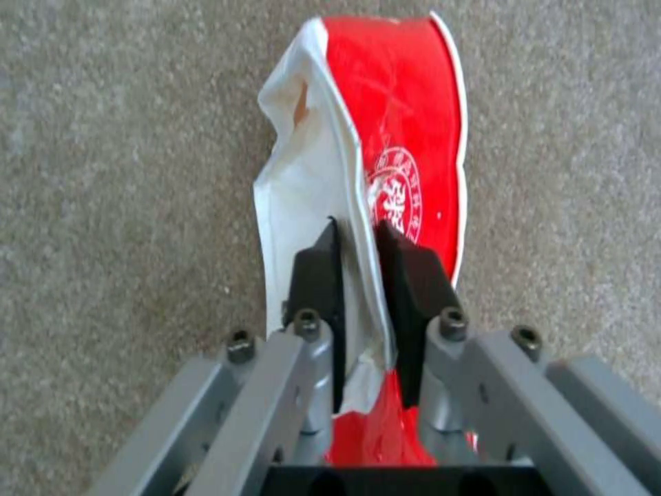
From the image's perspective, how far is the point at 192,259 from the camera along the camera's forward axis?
15.8 cm

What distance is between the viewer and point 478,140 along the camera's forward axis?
0.637 ft

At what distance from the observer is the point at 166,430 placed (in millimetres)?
62

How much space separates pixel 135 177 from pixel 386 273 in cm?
12.0

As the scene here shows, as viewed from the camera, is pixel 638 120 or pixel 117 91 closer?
pixel 117 91

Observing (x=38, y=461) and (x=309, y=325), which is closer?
(x=309, y=325)

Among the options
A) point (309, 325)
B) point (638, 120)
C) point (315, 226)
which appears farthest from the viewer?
point (638, 120)

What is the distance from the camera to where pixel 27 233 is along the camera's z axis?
5.65 inches

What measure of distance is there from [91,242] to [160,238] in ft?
0.093

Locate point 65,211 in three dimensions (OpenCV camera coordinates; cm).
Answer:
(-11.7, -1.2, 14.7)

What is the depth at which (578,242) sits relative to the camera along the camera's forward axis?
0.211 meters

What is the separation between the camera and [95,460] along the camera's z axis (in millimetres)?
147

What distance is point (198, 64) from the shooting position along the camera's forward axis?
0.160 metres

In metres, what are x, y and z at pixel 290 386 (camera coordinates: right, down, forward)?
(-0.008, 0.021, 0.069)

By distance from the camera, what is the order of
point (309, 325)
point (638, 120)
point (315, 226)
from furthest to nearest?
1. point (638, 120)
2. point (315, 226)
3. point (309, 325)

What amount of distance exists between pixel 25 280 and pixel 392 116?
0.540 feet

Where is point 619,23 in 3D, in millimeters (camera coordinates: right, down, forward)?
(194, -113, 223)

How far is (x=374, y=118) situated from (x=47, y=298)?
0.152 metres

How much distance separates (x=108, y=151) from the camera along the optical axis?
151mm

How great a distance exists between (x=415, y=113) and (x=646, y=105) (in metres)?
0.203

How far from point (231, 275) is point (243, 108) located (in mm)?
62

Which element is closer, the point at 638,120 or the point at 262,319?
the point at 262,319

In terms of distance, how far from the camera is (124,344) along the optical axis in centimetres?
15.1
